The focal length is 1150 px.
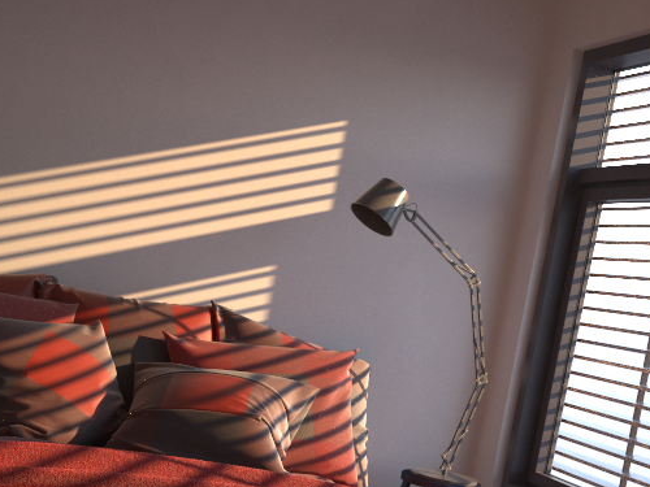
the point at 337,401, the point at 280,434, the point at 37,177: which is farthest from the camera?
the point at 37,177

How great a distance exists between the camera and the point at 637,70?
4.83 metres

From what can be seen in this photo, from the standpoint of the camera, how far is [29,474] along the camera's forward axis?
8.36 feet

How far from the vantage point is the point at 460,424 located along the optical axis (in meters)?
4.65

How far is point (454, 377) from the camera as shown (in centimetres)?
508

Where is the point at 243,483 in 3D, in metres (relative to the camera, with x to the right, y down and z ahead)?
(-0.22, 0.64, 3.04)

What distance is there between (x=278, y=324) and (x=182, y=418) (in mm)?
1212

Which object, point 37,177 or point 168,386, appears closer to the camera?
point 168,386

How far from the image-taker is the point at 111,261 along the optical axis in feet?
15.1

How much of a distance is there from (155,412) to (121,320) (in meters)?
0.68

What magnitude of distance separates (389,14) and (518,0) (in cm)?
60

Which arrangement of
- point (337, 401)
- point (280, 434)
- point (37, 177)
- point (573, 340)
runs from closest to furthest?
1. point (280, 434)
2. point (337, 401)
3. point (37, 177)
4. point (573, 340)

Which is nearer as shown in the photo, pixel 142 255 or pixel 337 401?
pixel 337 401

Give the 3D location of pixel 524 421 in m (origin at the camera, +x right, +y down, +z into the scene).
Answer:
(0.87, 0.77, 4.92)

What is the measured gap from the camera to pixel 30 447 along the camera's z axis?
2.93 m

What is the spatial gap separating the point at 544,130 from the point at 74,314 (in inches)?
87.2

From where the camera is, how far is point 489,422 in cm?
506

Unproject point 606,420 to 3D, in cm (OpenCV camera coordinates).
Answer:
(112, 70, 451)

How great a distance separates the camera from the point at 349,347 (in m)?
4.92

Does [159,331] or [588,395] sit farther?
[588,395]

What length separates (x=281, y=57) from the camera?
4811mm

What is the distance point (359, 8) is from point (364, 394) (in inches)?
62.6

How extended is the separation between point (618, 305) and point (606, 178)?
1.77 feet
